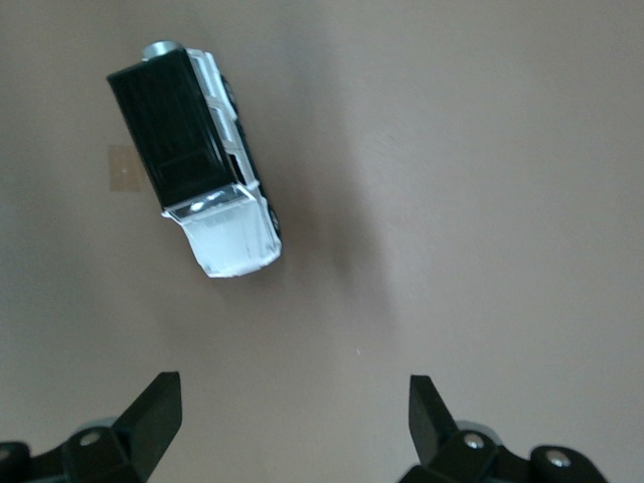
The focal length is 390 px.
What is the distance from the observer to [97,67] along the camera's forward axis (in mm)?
234

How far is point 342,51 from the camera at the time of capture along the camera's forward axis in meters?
0.23

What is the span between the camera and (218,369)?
0.27 meters

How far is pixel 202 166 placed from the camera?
200mm

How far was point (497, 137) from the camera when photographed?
0.24 meters

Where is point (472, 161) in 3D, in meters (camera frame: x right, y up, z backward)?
(0.093, 0.052, -0.245)

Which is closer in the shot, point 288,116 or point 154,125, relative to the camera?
point 154,125

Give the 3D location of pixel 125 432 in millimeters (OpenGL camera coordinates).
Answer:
(-58, -55, -113)

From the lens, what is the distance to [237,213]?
223 mm

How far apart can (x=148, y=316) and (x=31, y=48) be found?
17.9 centimetres

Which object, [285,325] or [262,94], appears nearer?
[262,94]

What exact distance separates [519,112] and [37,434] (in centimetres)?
40.0

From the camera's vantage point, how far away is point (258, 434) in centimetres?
28.3

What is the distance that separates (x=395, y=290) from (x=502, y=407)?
120 mm

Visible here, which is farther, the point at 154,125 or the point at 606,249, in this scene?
the point at 606,249

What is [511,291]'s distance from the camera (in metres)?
0.26

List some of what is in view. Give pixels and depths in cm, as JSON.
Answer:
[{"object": "jeep", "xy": [196, 166], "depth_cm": 20.0}]

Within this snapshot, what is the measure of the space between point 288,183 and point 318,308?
86 millimetres
